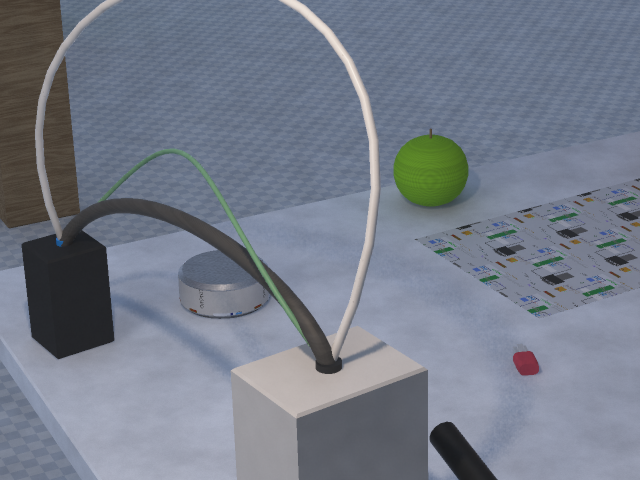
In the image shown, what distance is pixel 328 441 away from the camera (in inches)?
43.48

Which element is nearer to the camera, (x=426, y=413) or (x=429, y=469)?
(x=426, y=413)

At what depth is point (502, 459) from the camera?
1.311 metres

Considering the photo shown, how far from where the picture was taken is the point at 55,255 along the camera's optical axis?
1.453 m

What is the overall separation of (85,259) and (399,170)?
41.4cm

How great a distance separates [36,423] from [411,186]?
1.081 metres

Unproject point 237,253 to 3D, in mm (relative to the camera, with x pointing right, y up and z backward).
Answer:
(-59, -10, -1207)

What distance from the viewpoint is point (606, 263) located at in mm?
1630

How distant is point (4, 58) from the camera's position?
124.80 inches

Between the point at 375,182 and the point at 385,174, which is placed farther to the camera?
the point at 385,174

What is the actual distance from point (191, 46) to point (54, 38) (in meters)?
1.166

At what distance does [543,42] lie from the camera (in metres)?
4.293

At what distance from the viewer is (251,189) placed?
3.454m

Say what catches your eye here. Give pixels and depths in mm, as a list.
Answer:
- can (219,287): 1531 mm

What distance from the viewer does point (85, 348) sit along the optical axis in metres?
1.493

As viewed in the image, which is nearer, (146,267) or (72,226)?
(72,226)

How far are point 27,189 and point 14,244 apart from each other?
12.1cm

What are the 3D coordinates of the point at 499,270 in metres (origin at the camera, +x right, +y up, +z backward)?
(0.174, -0.030, -1.623)
